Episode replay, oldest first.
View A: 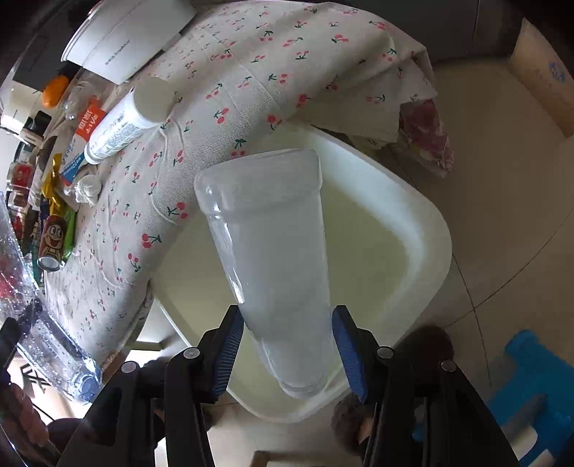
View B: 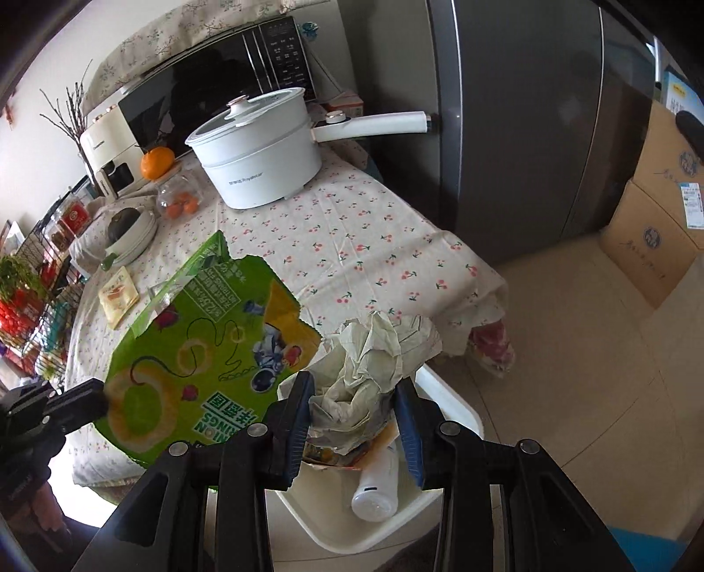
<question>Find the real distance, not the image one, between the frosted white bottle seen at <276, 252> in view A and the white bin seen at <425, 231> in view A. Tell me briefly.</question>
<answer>approx 12.0 cm</answer>
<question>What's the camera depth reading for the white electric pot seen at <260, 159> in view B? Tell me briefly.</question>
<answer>Roughly 36.5 cm.</answer>
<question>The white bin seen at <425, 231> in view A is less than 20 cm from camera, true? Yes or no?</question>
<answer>yes</answer>
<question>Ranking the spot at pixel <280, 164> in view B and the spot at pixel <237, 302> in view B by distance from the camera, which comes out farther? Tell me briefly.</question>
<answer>the spot at pixel <280, 164> in view B</answer>
